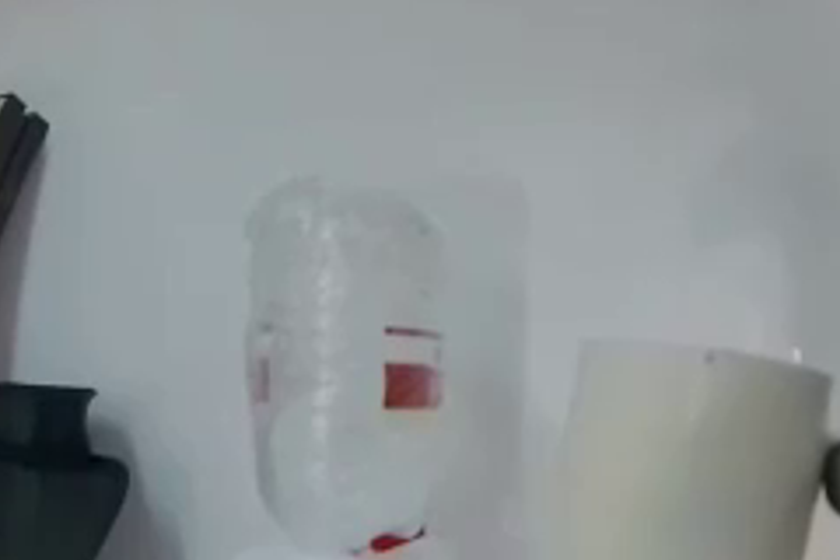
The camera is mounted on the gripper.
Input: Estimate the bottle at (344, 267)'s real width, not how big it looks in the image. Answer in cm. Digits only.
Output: 24.1
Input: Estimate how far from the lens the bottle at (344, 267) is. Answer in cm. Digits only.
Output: 61.1
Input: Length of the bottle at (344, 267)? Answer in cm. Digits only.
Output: 43.5
